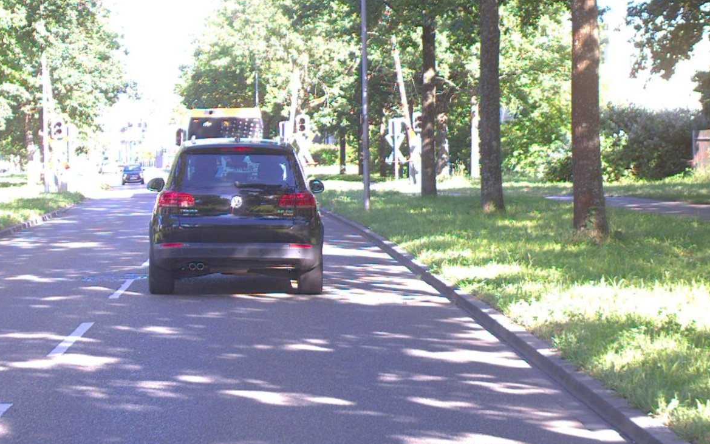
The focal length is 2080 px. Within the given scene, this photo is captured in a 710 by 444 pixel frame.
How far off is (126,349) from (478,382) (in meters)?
3.25

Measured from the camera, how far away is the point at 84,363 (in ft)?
48.4

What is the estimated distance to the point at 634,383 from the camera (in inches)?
485

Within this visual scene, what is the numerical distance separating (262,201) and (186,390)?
25.7ft

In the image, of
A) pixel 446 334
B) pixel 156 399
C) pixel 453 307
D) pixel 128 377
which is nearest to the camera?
pixel 156 399

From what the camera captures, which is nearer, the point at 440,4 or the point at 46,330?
the point at 46,330

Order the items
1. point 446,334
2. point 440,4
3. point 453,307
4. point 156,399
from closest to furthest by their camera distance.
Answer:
point 156,399, point 446,334, point 453,307, point 440,4

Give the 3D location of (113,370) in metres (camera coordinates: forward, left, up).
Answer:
(14.30, 1.66, -1.02)

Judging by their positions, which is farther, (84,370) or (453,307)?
(453,307)

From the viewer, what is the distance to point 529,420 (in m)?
11.9

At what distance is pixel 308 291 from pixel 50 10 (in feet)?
123

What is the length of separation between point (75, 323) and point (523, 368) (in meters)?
4.98

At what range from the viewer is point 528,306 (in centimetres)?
1805

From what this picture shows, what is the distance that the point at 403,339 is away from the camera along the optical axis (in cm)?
1695

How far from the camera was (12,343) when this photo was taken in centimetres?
1649

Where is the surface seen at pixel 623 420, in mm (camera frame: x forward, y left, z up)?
(11936, -1530, -1125)

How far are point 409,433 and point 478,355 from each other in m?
4.33

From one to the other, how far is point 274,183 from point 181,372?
21.7 ft

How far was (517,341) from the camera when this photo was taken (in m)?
16.8

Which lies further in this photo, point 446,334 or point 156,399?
point 446,334

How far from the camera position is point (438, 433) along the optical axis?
1131 cm

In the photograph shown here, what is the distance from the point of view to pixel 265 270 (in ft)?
69.1

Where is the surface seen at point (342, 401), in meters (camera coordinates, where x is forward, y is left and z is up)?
(12.70, 0.08, -1.09)
